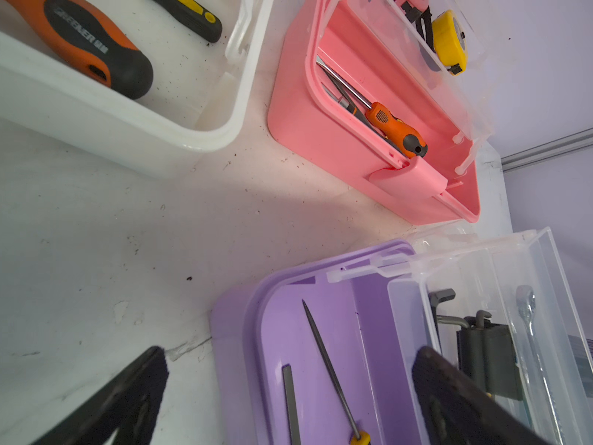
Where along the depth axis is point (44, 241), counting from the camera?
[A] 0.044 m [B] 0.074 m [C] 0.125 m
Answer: [C] 0.125 m
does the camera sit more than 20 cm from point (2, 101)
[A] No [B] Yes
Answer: [A] No
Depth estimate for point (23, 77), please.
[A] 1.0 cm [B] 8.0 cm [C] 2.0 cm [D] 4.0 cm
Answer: [B] 8.0 cm
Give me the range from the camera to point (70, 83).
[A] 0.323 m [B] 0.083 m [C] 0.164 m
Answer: [B] 0.083 m
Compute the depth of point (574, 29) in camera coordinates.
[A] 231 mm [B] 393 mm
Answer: [B] 393 mm
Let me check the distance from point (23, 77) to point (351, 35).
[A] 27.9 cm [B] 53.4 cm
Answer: [A] 27.9 cm
